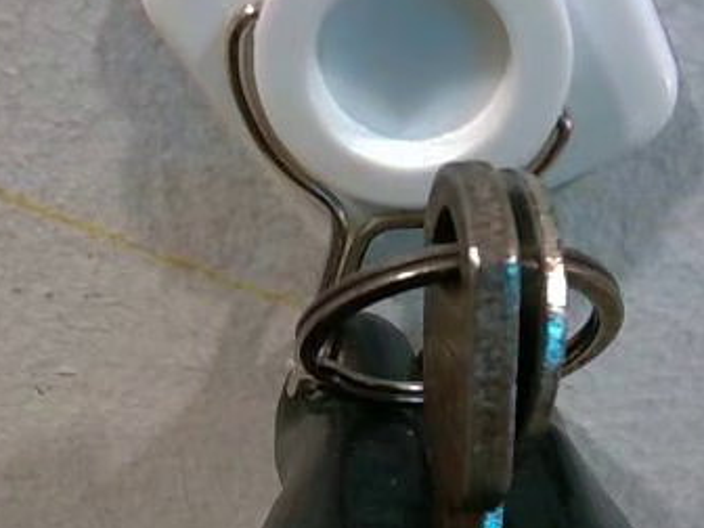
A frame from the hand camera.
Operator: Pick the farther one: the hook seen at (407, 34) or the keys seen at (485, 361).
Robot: I think the hook.
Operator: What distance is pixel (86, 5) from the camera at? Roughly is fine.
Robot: Around 10 centimeters.
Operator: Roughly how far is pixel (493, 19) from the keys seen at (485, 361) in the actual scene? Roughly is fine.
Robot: Estimated: 4 centimeters.
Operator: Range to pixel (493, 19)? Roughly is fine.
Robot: Its depth is about 9 centimeters.
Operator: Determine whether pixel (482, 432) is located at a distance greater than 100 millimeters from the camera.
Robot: No.
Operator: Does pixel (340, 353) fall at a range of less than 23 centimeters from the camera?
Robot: Yes.
